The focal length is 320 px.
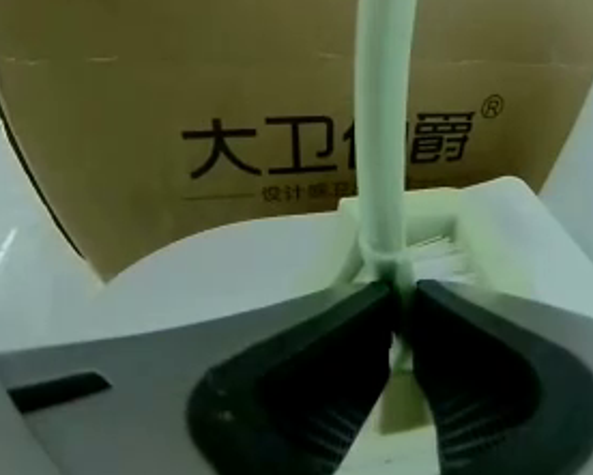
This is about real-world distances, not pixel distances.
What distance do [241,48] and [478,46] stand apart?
25.2 cm

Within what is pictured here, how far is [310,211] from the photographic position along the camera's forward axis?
0.429 m

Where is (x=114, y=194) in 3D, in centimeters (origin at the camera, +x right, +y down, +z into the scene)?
(-23.0, -4.2, 41.3)

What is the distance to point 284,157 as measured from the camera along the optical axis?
371 mm

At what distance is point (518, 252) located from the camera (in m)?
0.232

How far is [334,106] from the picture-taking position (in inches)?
12.65

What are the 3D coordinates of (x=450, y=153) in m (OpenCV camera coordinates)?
(0.197, -0.102, 0.379)

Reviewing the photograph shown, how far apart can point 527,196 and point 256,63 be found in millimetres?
300

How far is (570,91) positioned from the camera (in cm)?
29.9

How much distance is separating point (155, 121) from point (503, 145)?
437 mm

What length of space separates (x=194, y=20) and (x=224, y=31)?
3.0cm

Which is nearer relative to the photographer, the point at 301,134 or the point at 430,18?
the point at 430,18

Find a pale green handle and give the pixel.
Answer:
(387, 16)

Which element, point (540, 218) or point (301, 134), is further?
point (301, 134)

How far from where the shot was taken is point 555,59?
0.266 m

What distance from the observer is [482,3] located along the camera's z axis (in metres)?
0.225

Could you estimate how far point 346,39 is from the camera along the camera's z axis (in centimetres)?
26.7

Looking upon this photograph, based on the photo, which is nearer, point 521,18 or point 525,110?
point 521,18
